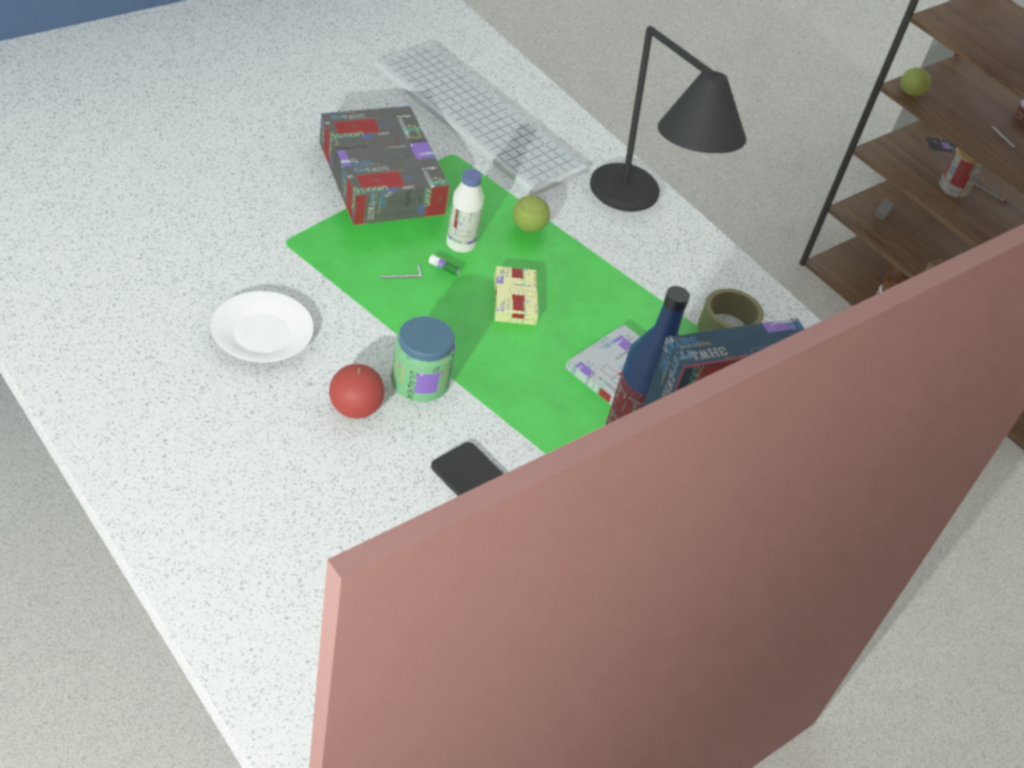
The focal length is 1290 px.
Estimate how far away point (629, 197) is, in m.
2.192
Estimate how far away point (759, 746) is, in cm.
232.0
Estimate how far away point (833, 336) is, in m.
1.206
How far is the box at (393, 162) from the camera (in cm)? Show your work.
True span ≈ 16.9 cm
Endpoints: (331, 169), (435, 158)
Apparent span = sqrt((435 - 331)^2 + (169 - 158)^2) = 105 px
Depth = focal length * true span / apparent span = 1290 * 16.9 / 105 = 207.6 cm
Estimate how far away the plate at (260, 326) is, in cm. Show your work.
True span ≈ 14.3 cm
Endpoints: (211, 326), (312, 326)
Apparent span = 312 - 211 = 101 px
Depth = focal length * true span / apparent span = 1290 * 14.3 / 101 = 182.6 cm
